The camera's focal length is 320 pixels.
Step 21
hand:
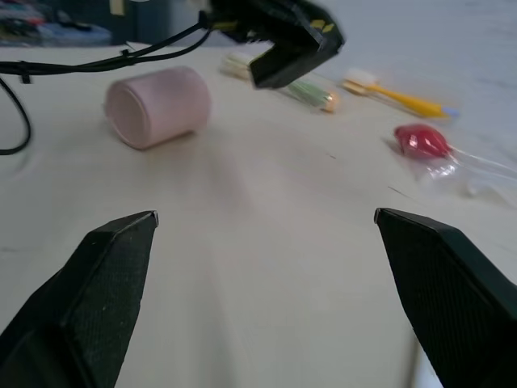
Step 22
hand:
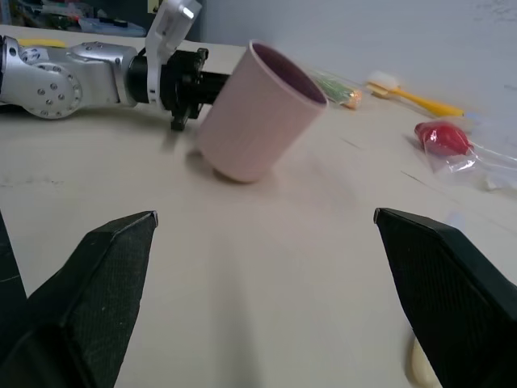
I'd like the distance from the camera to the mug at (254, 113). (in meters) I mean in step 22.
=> About 0.245 m from the camera.
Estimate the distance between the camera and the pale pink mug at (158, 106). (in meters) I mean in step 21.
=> Around 0.338 m.
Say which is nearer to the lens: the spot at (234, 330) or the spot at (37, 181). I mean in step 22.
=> Going with the spot at (234, 330).
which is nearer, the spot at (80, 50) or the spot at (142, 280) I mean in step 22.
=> The spot at (142, 280), I think.
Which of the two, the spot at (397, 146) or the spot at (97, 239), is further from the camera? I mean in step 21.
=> The spot at (397, 146) is further.
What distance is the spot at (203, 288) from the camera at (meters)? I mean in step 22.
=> It's 0.184 m away.
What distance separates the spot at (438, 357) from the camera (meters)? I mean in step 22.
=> I'd estimate 0.070 m.
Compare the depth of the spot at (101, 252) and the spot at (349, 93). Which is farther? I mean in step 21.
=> The more distant is the spot at (349, 93).
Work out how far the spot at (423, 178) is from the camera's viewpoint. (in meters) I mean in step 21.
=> 0.419 m or so.
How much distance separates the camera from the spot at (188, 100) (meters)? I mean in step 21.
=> Looks like 0.370 m.
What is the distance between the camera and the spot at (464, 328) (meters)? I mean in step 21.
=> Maybe 0.062 m.
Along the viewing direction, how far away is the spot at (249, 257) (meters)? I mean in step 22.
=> Estimated at 0.212 m.
